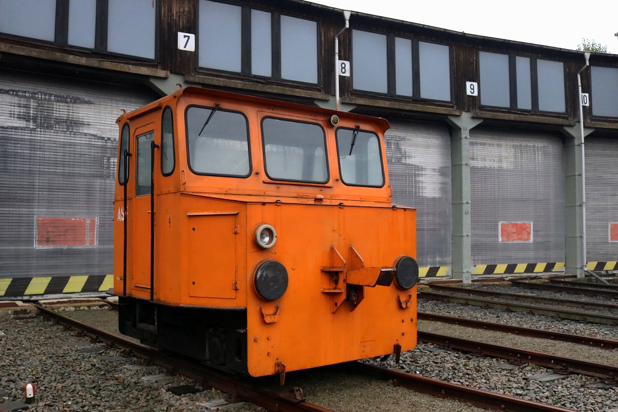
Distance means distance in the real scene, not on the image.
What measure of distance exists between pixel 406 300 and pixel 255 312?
1.73 m

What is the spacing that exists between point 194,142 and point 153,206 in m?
0.78

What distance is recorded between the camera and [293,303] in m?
4.64

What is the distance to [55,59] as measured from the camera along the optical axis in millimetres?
10687

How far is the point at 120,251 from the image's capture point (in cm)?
609

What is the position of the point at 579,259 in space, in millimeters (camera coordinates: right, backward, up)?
(8172, -17218, -1608)

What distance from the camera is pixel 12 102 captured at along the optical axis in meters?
11.1

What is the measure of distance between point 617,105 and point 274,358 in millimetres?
17188

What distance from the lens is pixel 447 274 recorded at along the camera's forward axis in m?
16.0

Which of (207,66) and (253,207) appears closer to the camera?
(253,207)

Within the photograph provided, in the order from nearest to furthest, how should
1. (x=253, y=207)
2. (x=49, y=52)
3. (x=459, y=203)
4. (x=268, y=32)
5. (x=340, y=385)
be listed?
(x=253, y=207) → (x=340, y=385) → (x=49, y=52) → (x=268, y=32) → (x=459, y=203)

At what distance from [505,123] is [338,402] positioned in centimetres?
1343

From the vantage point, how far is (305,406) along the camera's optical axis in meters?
4.41

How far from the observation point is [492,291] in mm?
13559

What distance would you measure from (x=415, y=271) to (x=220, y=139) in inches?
87.8

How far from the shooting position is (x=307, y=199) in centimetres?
544

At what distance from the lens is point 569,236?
1752 centimetres

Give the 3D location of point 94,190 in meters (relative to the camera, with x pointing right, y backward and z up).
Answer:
(-4.56, -11.87, 0.32)

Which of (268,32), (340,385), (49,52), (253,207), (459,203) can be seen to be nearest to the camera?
(253,207)

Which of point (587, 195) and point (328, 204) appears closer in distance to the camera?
point (328, 204)

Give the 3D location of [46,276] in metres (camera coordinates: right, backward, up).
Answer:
(-5.31, -11.25, -1.43)

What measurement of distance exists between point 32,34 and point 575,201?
50.5ft

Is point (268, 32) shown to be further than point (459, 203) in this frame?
No
